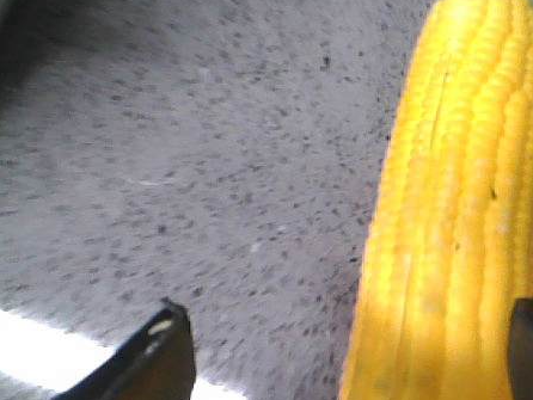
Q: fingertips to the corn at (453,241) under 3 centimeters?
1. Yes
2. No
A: 2
